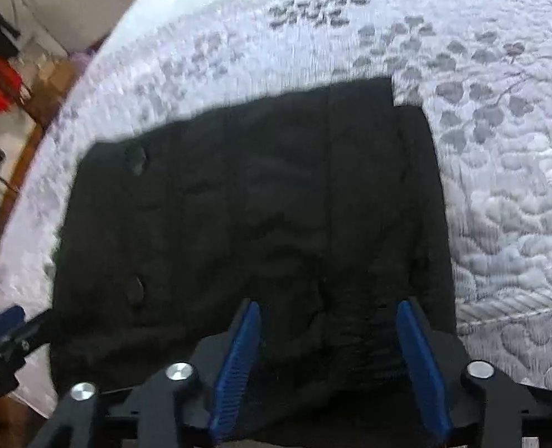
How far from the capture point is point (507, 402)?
5.4 centimetres

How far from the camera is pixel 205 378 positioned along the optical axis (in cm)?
7.9

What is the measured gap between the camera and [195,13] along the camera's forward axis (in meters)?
0.613

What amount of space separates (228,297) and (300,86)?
0.809 feet

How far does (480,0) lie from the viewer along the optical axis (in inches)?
11.33

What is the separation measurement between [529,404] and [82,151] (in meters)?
0.609

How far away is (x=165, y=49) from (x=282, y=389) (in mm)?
613

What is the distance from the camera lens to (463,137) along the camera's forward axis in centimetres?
22.7

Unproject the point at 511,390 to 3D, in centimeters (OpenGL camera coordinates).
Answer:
(5.1, -3.9, -5.7)

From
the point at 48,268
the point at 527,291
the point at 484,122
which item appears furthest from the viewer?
the point at 48,268

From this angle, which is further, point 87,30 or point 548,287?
point 87,30

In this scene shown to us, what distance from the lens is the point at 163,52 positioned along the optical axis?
1.836 ft

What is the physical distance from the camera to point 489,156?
8.33 inches

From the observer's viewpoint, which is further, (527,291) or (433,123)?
(433,123)

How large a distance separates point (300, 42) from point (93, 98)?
478 mm

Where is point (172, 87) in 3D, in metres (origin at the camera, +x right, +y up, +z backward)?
(-0.158, 0.196, -0.459)

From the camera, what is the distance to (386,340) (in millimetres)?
141
